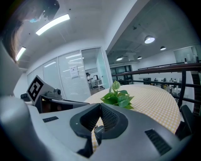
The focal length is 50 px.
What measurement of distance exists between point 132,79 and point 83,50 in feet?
21.039

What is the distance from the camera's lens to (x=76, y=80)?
68.64 inches

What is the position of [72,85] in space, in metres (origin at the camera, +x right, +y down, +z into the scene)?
(-1.129, 0.227, 1.712)

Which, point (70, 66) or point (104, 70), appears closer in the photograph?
point (70, 66)

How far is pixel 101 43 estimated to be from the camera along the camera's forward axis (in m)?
1.807

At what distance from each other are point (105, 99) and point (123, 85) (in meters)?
0.783

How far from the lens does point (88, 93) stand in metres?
1.859

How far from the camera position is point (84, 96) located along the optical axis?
182.7 centimetres

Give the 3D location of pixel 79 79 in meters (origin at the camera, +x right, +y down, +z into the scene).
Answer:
(-0.804, -0.036, 1.767)

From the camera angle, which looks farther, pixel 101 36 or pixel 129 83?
pixel 129 83

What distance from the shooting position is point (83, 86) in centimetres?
181.0

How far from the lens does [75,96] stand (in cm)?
175.2

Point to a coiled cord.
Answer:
[97,130]

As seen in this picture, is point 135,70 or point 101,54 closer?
point 101,54

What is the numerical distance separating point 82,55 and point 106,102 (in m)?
2.389

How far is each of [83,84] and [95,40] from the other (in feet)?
6.419

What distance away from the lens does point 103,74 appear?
242.0 centimetres

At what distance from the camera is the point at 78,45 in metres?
1.644
